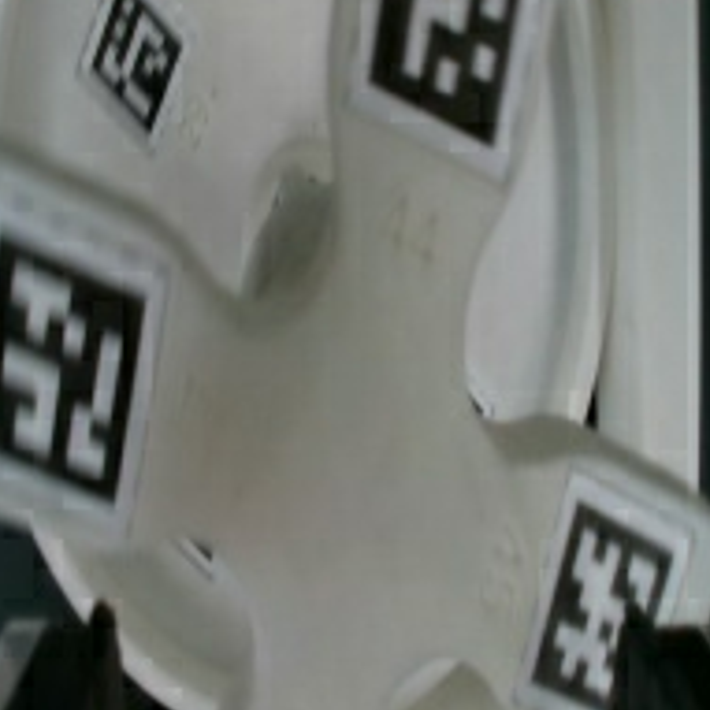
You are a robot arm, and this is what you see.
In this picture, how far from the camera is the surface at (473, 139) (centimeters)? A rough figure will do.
9 cm
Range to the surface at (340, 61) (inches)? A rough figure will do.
3 in
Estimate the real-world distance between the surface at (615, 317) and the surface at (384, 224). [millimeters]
147 mm
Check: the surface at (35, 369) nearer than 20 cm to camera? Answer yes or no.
yes
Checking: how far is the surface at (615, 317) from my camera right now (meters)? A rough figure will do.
0.21 m
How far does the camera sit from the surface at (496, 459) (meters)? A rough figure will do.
0.10 m
